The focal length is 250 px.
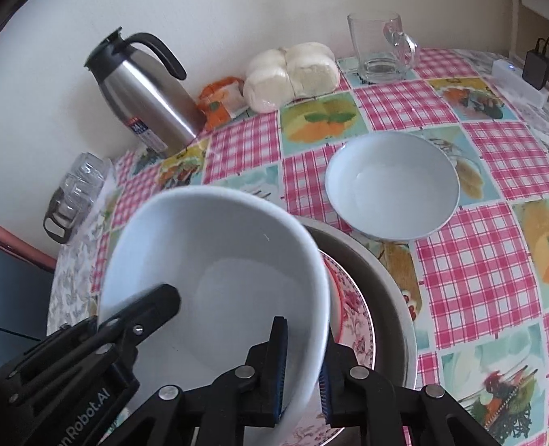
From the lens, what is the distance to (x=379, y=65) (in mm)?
318

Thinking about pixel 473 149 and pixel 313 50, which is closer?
pixel 473 149

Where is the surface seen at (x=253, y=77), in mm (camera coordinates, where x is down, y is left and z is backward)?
(-221, 36, -330)

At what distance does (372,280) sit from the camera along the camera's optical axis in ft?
0.525

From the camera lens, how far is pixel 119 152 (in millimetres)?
611

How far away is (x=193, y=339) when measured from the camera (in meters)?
0.132

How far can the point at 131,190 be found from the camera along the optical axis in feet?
1.503

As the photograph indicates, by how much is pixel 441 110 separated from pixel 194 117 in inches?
16.28

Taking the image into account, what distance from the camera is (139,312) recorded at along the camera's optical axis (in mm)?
102

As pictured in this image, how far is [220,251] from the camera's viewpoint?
13.2 cm

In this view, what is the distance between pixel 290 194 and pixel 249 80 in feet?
0.666

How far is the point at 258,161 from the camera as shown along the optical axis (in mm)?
333

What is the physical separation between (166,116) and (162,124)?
1.6cm

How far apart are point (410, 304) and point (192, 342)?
174 mm

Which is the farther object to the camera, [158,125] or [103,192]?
[103,192]

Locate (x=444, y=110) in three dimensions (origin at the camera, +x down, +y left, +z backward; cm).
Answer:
(-16.4, -22.3, -25.5)

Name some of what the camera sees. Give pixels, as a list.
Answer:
- clear glass mug (380, 48)

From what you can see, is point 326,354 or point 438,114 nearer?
point 326,354
